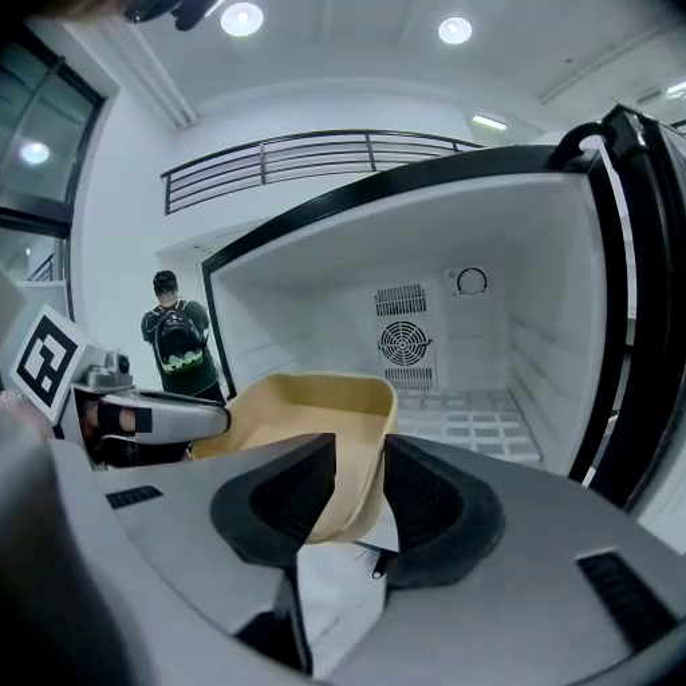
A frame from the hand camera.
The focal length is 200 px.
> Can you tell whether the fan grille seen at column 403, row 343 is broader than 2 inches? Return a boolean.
true
